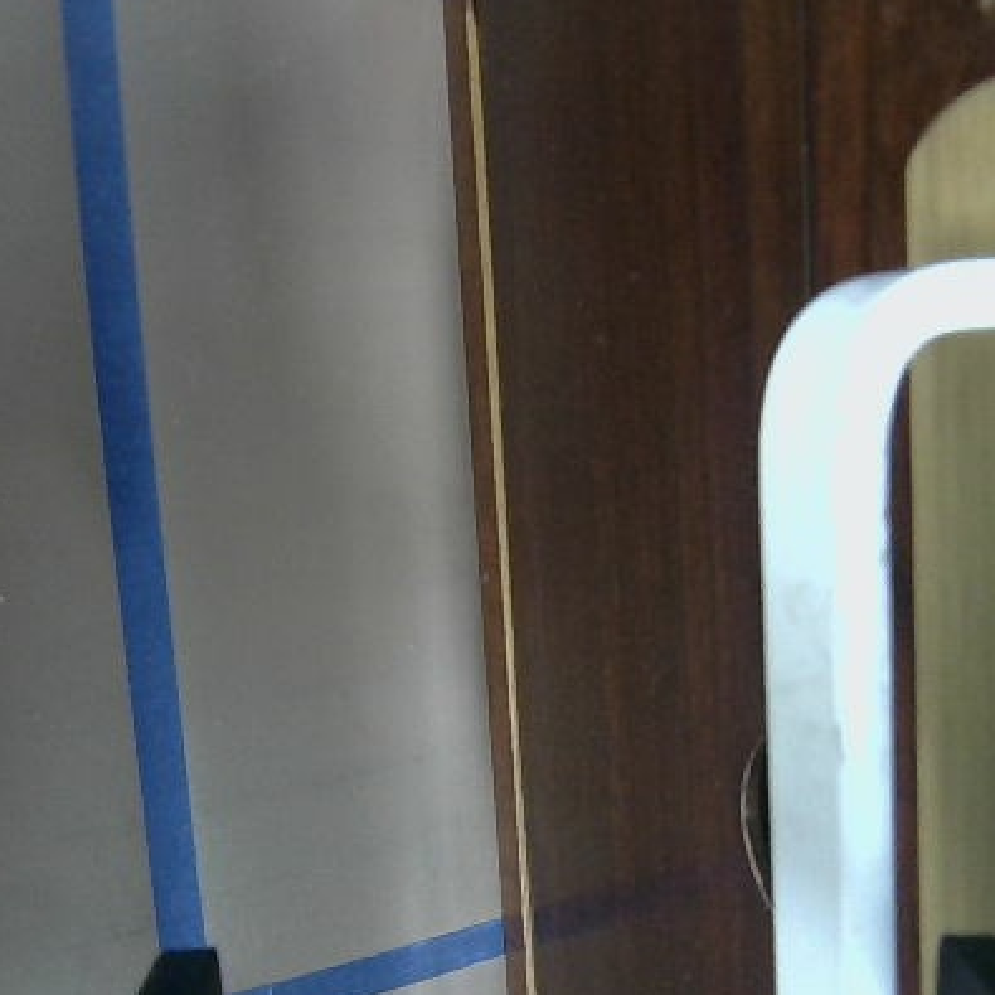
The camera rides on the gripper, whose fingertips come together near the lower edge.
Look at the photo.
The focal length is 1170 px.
(1) In which lateral direction, left or right, does the white bar handle at (835, 693) sit relative to the gripper?
Solution: right
(2) How far does the camera sit from the white bar handle at (835, 693)? I need it in centimetres.
Solution: 12.7
(3) How far is the white bar handle at (835, 693) displaced vertically from the end effector's aim, in the end effector frame? I need it in centimetres. Count up as positive.
Solution: 4.5
